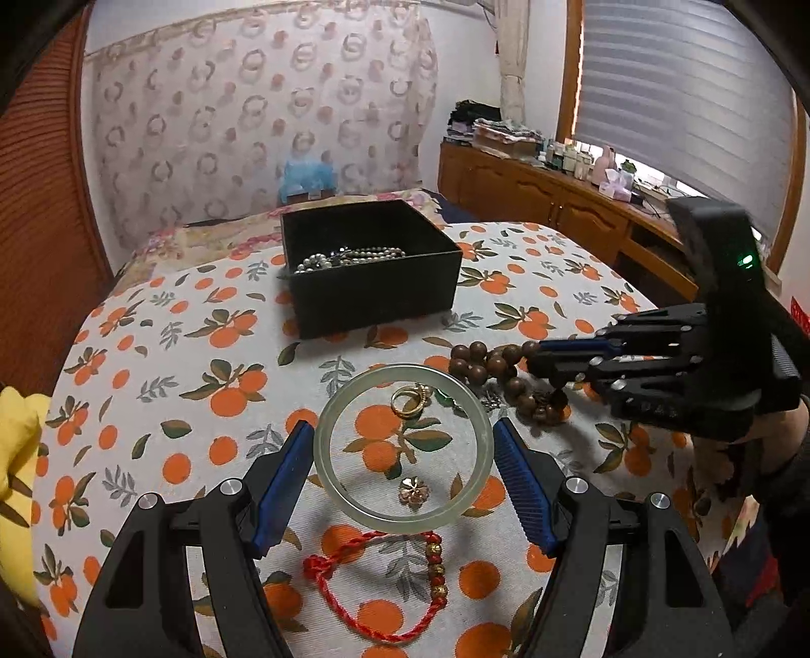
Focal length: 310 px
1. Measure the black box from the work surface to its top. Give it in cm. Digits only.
5.5
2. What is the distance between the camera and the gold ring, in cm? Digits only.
19.7
